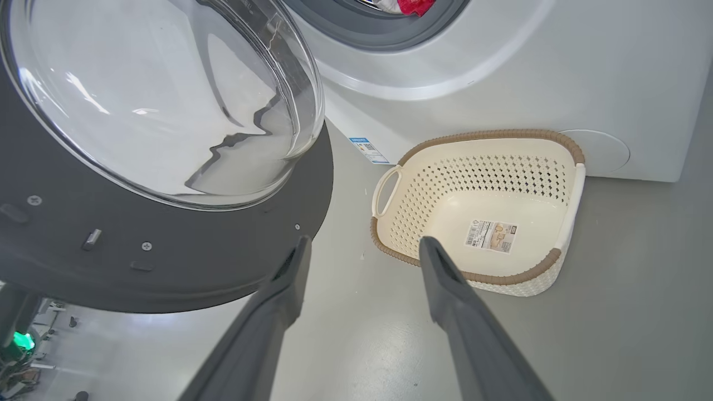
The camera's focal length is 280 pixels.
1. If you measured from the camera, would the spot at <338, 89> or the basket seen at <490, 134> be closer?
the basket seen at <490, 134>
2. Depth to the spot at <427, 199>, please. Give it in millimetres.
594 mm
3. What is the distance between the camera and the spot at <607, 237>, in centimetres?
39.8 cm
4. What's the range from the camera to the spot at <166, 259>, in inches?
9.3 in
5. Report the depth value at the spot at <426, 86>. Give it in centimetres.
43.7 cm
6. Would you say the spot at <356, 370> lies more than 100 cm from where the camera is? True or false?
false
